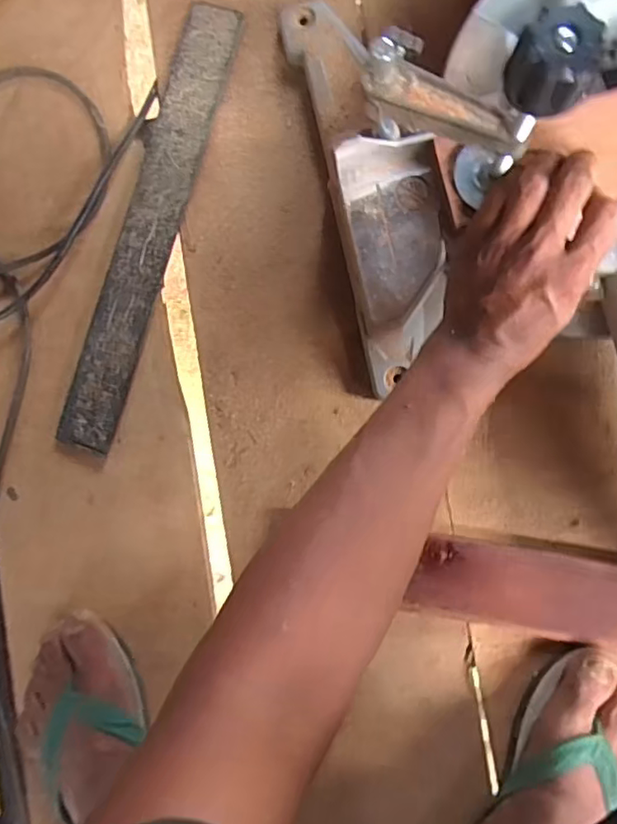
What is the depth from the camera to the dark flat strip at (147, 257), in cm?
51.3
